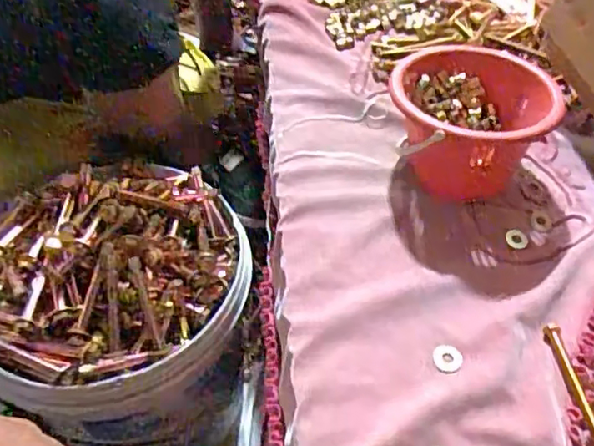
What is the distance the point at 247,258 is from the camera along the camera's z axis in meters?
0.736

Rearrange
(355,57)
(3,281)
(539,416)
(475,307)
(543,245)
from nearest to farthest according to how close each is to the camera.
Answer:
(539,416)
(475,307)
(543,245)
(3,281)
(355,57)

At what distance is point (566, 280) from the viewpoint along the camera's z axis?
562 millimetres

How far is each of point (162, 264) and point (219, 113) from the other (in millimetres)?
391

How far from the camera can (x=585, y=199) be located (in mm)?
642

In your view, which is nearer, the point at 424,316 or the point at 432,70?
the point at 424,316

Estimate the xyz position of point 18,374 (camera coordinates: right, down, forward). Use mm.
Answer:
(-270, 147, 624)

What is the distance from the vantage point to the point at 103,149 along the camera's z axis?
982mm

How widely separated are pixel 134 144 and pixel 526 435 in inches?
29.29

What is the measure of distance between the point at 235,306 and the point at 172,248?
0.330 ft

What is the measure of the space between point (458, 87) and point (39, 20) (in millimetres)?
556

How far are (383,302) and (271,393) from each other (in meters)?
0.146

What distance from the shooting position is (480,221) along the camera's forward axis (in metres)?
0.617

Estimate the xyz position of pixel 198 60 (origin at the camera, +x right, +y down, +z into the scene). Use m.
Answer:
(-0.153, -0.259, 0.935)

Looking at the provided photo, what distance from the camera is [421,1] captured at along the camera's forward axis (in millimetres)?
870

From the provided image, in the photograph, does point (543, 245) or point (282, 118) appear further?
point (282, 118)

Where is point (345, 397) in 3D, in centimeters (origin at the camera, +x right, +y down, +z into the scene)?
(4.3, 14.6, 50.4)

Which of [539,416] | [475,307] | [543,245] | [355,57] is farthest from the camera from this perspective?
[355,57]

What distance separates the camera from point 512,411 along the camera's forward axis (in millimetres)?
484

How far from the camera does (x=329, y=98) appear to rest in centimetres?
72.7

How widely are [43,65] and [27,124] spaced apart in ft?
0.392

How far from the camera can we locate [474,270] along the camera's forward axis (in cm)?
59.0

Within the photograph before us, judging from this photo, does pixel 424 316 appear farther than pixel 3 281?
No
